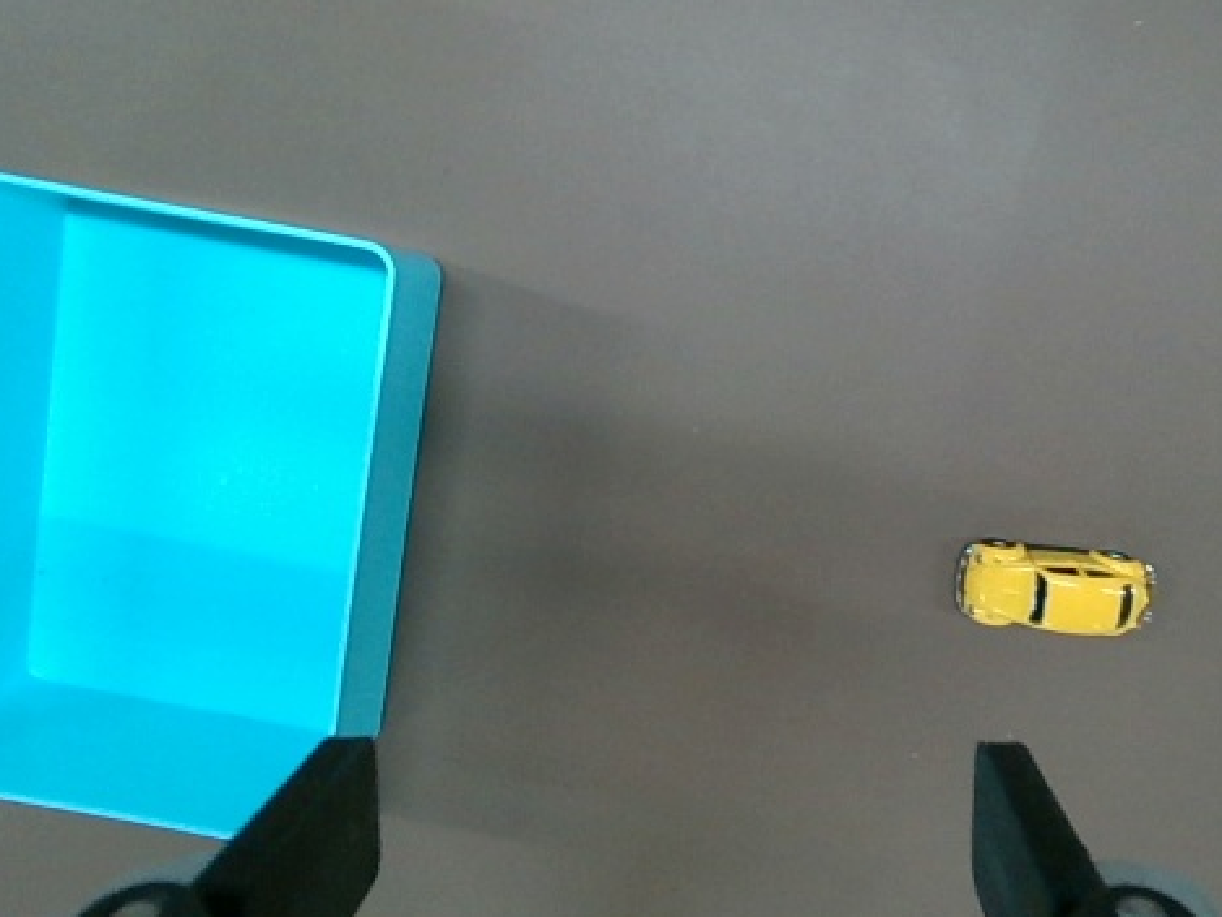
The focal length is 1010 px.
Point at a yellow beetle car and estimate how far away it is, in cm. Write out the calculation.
Pixel: (1033, 584)
Edge pixels: (956, 579), (1150, 598)
Apparent span = √((1150 - 956)² + (598 - 579)²) = 195 px
True span ≈ 10.8 cm
Distance = focal length × true span / apparent span = 1010 × 10.8 / 195 = 55.9 cm
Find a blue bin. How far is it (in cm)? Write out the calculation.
Pixel: (165, 397)
Edge pixels: (92, 810), (174, 206)
Apparent span = √((174 - 92)² + (810 - 206)²) = 610 px
True span ≈ 33.2 cm
Distance = focal length × true span / apparent span = 1010 × 33.2 / 610 = 55.0 cm
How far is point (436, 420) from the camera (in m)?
0.593
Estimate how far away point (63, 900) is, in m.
0.641
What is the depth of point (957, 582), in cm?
60.0
